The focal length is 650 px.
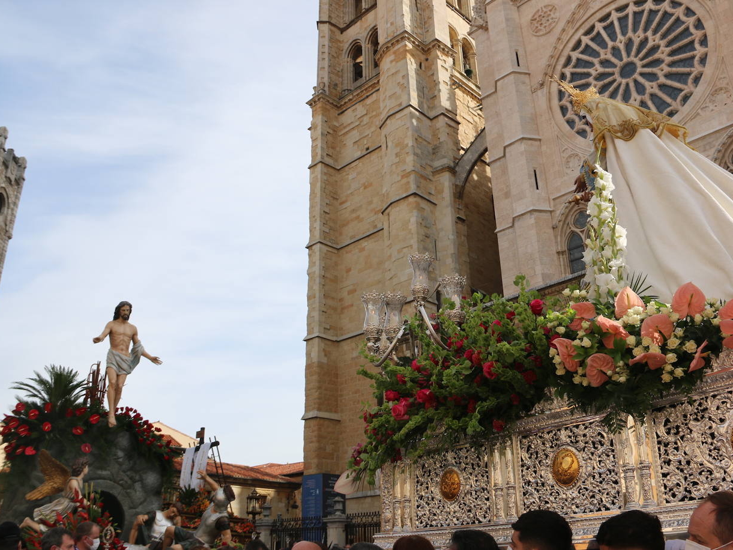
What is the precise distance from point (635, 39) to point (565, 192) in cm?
438

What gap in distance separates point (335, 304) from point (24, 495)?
14.7 meters

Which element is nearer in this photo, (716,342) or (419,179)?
(716,342)

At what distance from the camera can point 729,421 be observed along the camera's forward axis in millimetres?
2687

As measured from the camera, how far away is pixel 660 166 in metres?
4.02

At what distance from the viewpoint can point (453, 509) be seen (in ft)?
11.7

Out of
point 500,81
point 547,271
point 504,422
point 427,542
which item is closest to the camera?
point 427,542

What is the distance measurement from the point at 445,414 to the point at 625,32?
16389 millimetres

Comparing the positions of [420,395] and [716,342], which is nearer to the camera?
[716,342]

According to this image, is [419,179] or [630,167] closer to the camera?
[630,167]

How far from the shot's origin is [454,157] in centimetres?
2169

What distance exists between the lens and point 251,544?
10.1 ft

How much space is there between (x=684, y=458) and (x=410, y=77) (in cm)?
2033

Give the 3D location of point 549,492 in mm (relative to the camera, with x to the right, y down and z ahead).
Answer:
(895, 1061, 3189)

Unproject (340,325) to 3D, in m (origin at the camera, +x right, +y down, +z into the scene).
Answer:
(-0.90, 1.71, 22.16)

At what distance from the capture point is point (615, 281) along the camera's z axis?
352 centimetres

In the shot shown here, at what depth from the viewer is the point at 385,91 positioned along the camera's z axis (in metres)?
22.5

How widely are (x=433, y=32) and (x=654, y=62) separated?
916 centimetres

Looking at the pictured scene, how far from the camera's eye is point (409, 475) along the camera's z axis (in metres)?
3.93

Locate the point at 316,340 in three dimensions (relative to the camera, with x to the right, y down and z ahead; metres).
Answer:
(-1.65, 2.17, 21.45)

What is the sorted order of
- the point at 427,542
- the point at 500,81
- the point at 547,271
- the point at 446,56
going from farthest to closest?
the point at 446,56 → the point at 500,81 → the point at 547,271 → the point at 427,542

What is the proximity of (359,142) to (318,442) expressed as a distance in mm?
11265

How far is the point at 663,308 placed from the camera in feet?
10.1
